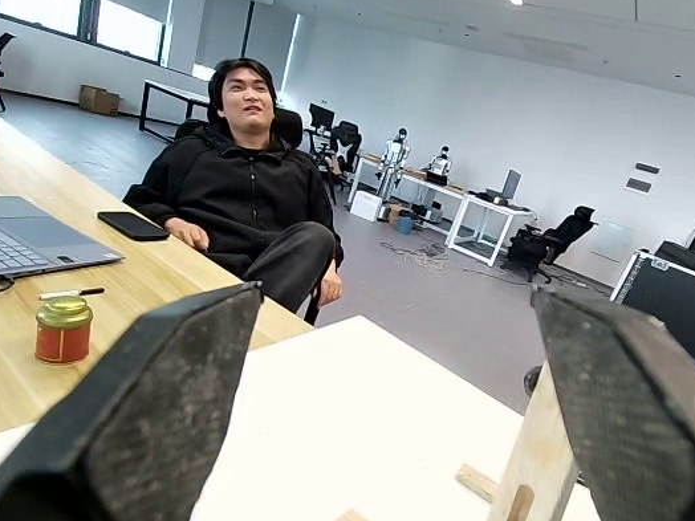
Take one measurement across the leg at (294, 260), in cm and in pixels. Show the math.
True span ≈ 14.0 cm
Opposite edges: (270, 244), (320, 278)
Span in pixels = √((320 - 270)² + (278 - 244)²) = 60 px
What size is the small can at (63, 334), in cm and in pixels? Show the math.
True span ≈ 8.0 cm
Opposite edges: (61, 363), (66, 296)
Span in pixels = √((66 - 61)² + (363 - 296)²) = 67 px
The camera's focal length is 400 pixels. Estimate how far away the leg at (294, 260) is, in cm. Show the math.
Distance = focal length × true span / span in pixels = 400 × 14.0 / 60 = 93.3 cm
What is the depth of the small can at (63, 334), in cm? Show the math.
Distance = focal length × true span / span in pixels = 400 × 8.0 / 67 = 47.8 cm
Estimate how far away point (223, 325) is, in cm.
7.8
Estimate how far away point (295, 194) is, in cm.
115.5
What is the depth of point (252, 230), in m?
1.050
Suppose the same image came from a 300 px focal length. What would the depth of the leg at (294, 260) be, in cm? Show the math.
Distance = focal length × true span / span in pixels = 300 × 14.0 / 60 = 70.0 cm
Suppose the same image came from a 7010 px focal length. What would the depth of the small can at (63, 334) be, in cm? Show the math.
Distance = focal length × true span / span in pixels = 7010 × 8.0 / 67 = 837.0 cm
